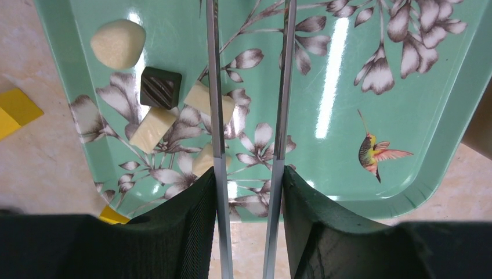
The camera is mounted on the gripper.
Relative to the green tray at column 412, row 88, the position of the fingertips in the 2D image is lower.
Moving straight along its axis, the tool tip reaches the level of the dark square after 61 mm.
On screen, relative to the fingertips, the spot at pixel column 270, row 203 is lower.
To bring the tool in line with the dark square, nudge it left.
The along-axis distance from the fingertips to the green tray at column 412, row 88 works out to 79 mm.
